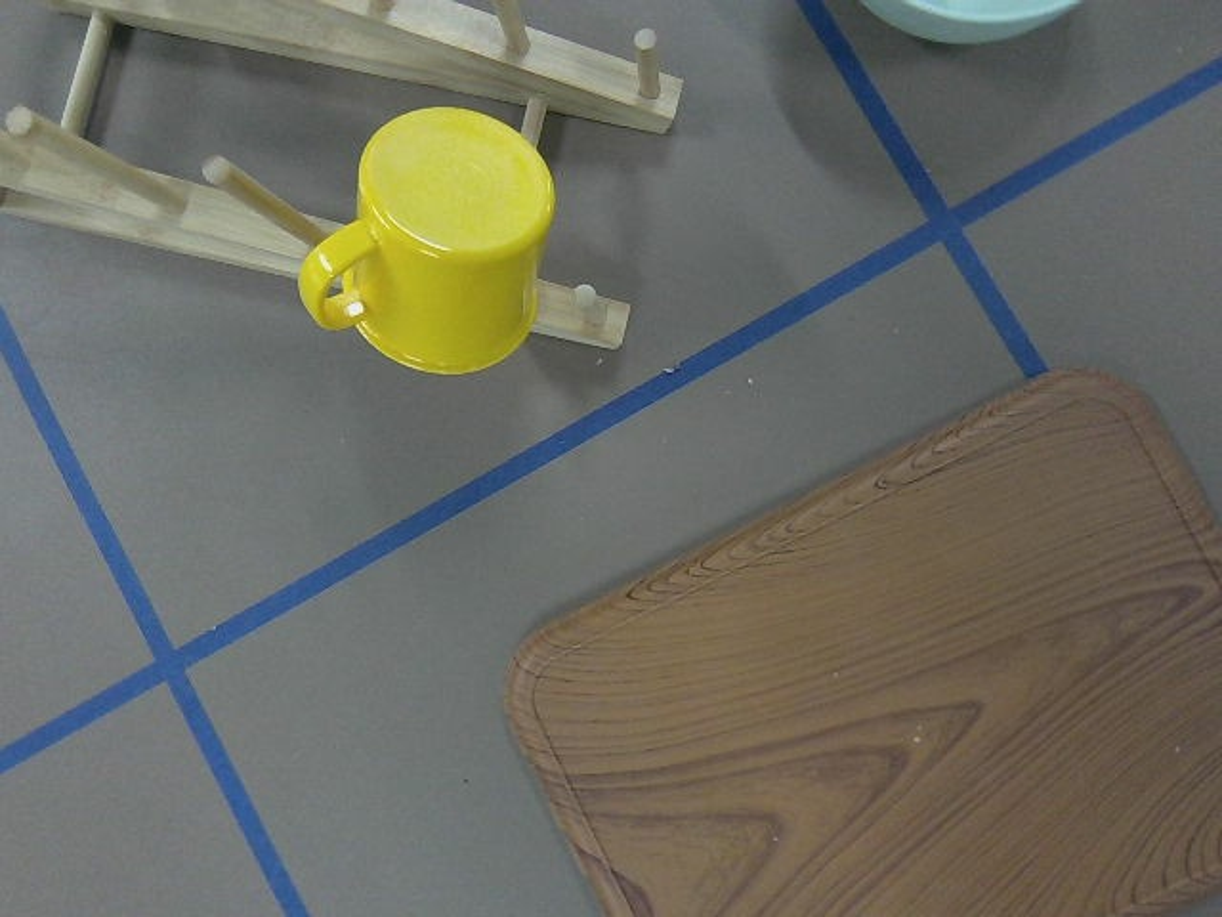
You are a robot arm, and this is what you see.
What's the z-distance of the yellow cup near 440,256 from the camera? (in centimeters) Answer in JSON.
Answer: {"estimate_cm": 28.7}
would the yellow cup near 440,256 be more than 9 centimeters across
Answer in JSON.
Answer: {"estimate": false}
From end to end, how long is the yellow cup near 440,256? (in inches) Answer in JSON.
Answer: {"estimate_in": 3.7}
